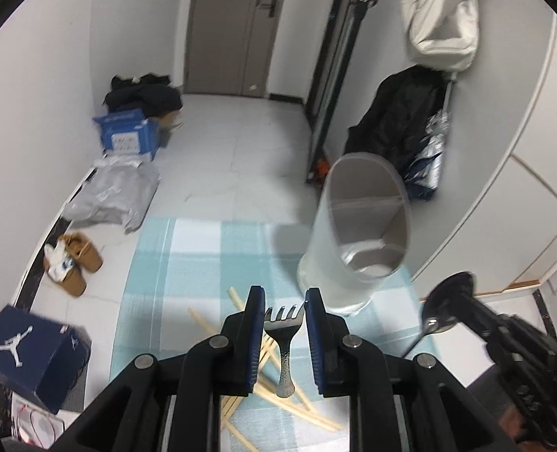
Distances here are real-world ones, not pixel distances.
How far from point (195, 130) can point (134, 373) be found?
5.660 feet

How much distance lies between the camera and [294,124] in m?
1.87

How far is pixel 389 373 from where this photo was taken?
60 millimetres

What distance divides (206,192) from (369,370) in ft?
3.65

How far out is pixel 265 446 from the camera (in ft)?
0.59

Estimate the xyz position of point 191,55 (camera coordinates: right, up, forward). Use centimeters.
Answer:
(-86.0, 168.7, 187.4)

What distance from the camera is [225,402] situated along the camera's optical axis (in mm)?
210

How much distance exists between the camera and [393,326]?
30.9 centimetres

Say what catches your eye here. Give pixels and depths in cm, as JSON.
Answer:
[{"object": "translucent holder", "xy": [357, 235], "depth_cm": 29.0}, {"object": "spoon", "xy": [434, 322], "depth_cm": 14.3}, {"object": "checked blue mat", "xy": [204, 251], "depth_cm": 34.7}, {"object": "fork", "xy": [283, 334], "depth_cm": 11.9}]

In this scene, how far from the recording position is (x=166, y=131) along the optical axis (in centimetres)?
148.1

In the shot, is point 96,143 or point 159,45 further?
point 159,45

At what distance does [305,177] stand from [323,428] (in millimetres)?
1167

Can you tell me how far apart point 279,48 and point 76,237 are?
87.60 inches

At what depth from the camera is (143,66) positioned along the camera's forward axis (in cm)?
129.0

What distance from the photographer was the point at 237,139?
1525mm

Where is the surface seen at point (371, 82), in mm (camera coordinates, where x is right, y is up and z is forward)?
(379, 594, 836)

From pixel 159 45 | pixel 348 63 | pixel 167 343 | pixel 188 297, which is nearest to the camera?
pixel 167 343

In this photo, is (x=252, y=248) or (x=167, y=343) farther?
(x=252, y=248)
